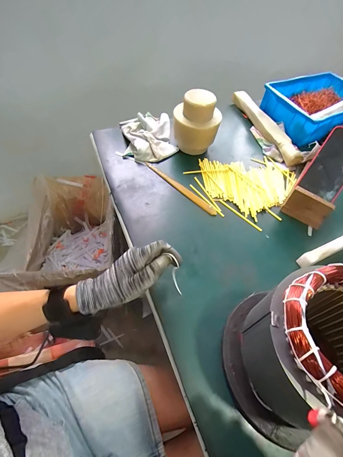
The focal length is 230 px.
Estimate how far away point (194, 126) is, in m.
0.516
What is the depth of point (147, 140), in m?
0.596
